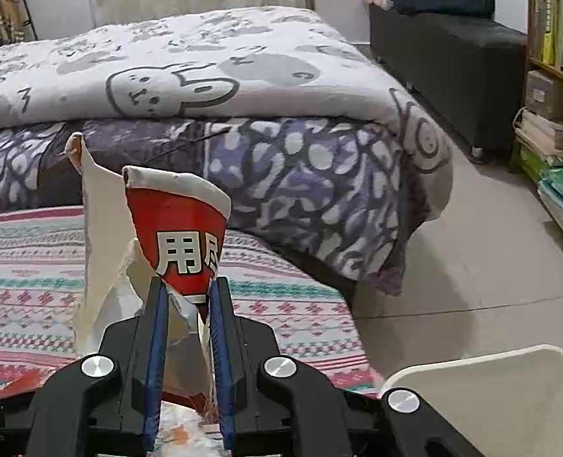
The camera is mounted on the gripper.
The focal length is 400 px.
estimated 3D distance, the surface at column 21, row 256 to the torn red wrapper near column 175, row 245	442 mm
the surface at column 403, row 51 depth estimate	1664 mm
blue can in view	false
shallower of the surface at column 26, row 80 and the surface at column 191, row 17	the surface at column 26, row 80
